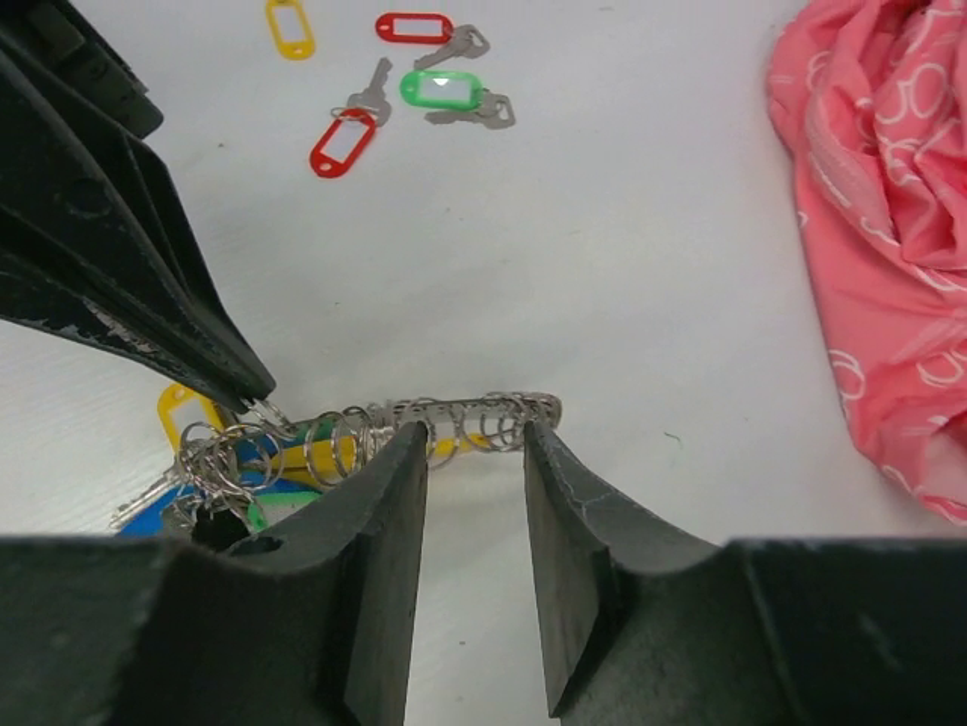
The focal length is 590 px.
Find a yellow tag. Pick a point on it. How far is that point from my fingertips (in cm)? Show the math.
Where the fingertips would meet: pixel (476, 431), depth ≈ 14.9 cm
Yellow tag: pixel (304, 46), depth ≈ 34.9 cm
Ahead = object depth - fingertip depth = 34.9 - 14.9 = 20.0 cm
Right of the fingertips ≈ -10.5 cm
Down from the fingertips ≈ -20.7 cm
Straight-line distance = √(ahead² + right² + down²) = √(20.0² + (-10.5)² + (-20.7)²) = 30.6 cm
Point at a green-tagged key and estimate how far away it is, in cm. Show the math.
Pixel: (431, 89)
Opposite edges: (401, 90), (481, 90)
Size in the image = 481 - 401 = 80 px
Actual size ≈ 4.7 cm
Distance from the camera = focal length × actual size / size in the image = 590 × 4.7 / 80 = 34.7 cm
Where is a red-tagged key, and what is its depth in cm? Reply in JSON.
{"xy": [351, 132], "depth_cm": 32.9}
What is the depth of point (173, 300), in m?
0.139
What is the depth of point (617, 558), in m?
0.066
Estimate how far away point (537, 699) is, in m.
0.238
